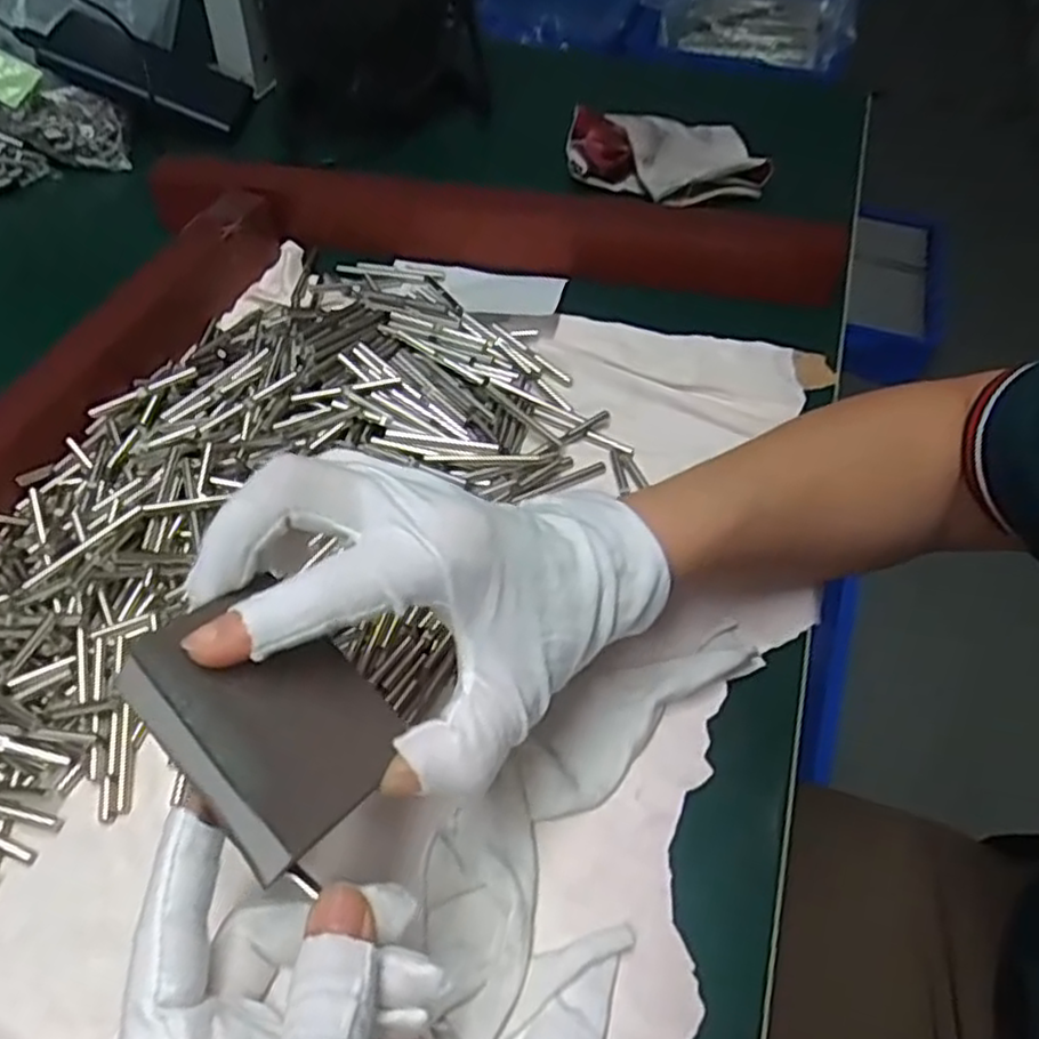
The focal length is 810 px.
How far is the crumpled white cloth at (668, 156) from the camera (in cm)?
52.7
